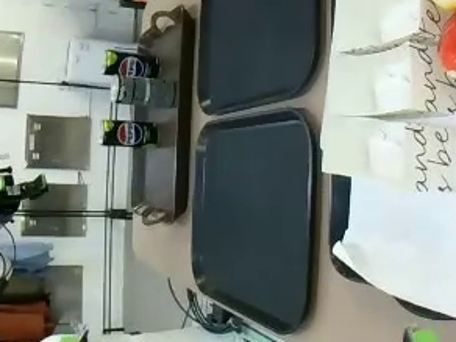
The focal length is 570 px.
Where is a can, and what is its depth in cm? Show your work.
Location: (133, 135)
Edges: (102, 134), (156, 134)
Apparent size = 156 - 102 = 54 px
Actual size ~ 10.8 cm
Distance from the camera = focal length * actual size / apparent size = 570 * 10.8 / 54 = 114.0 cm
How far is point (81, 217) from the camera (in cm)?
406.0
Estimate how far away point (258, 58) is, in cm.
74.7
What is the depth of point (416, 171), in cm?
42.7
